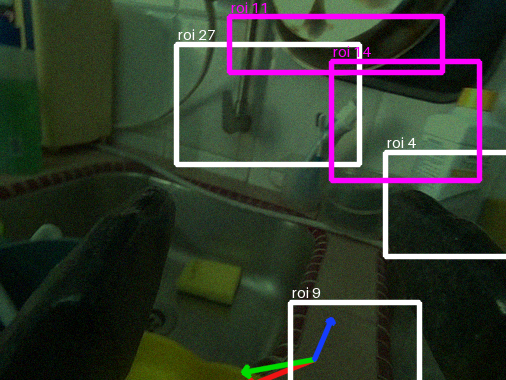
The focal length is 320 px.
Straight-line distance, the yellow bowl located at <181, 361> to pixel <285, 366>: 13.5 cm.
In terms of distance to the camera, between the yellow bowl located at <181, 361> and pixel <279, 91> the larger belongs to pixel <279, 91>.
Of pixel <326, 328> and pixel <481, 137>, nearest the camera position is pixel <326, 328>.
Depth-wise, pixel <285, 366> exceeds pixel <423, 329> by 16.1 cm.
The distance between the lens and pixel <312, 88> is 52.5 cm.
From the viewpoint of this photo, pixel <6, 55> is 40.8 cm away.
